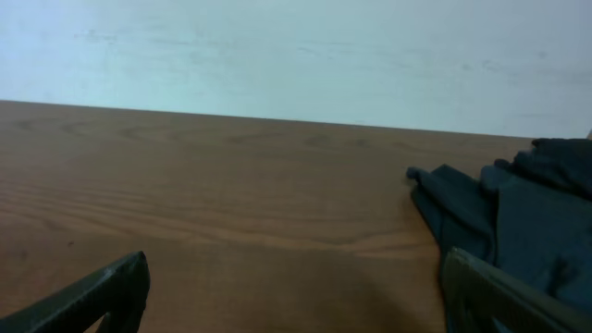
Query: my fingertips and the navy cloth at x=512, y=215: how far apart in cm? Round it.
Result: It's 32 cm.
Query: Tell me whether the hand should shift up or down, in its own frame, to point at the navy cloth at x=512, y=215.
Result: Move down.
